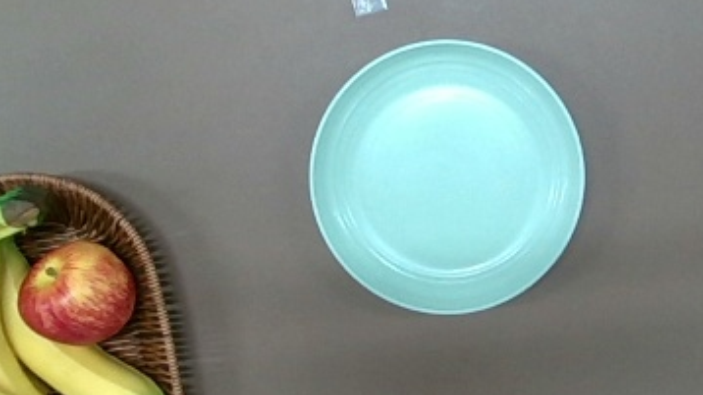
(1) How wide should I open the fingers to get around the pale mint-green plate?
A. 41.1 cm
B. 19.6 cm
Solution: B
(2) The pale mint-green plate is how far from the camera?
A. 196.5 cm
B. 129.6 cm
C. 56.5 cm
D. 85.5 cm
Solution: C
